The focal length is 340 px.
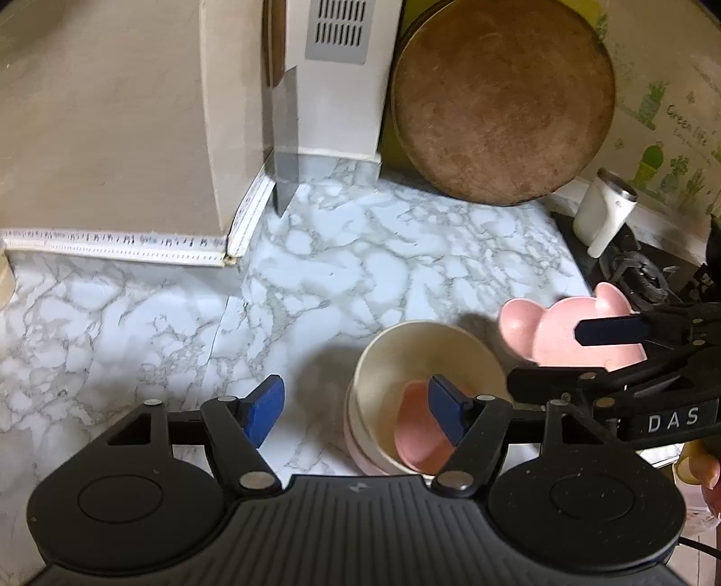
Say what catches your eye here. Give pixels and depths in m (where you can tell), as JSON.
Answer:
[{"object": "small pink dish", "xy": [417, 435], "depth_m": 0.227}, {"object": "pink bowl", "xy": [354, 444]}, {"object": "pink bear-shaped plate", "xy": [559, 329], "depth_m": 0.335}, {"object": "cream bowl", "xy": [424, 356], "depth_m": 0.248}, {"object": "white jug", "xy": [604, 212], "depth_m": 0.433}, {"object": "round wooden board", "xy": [500, 99], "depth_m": 0.390}]

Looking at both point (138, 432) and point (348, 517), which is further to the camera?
point (138, 432)

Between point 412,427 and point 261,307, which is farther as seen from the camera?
point 261,307

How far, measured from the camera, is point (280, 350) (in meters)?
0.322

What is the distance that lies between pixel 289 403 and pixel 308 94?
15.84 inches

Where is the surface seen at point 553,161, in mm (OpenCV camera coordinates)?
(337, -236, 471)

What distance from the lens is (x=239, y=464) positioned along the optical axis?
6.4 centimetres

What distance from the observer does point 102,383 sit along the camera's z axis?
264 millimetres

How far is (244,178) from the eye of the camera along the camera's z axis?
0.339 m

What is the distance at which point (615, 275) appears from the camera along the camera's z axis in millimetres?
440

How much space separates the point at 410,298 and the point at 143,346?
0.302 meters

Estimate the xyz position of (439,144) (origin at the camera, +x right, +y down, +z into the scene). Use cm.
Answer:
(12.4, -23.1, 45.6)

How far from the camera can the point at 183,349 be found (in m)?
0.306

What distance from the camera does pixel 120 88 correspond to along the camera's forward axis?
0.179 meters

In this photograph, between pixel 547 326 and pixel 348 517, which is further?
pixel 547 326

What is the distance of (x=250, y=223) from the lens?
353 mm

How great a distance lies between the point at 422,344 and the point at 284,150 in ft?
1.024

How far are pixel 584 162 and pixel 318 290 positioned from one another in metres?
0.512
